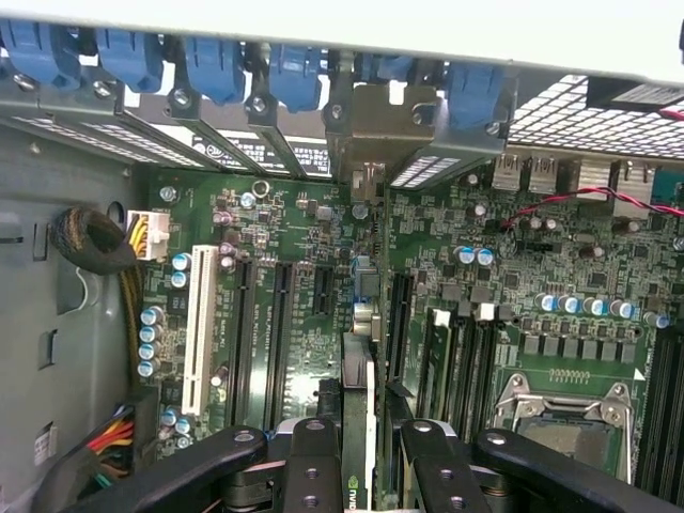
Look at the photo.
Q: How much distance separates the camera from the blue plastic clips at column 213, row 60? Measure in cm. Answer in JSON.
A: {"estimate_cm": 9.3}
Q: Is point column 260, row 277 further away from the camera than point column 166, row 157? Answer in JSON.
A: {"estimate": true}
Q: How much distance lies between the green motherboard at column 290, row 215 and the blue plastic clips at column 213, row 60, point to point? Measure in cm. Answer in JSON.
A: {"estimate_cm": 12.7}
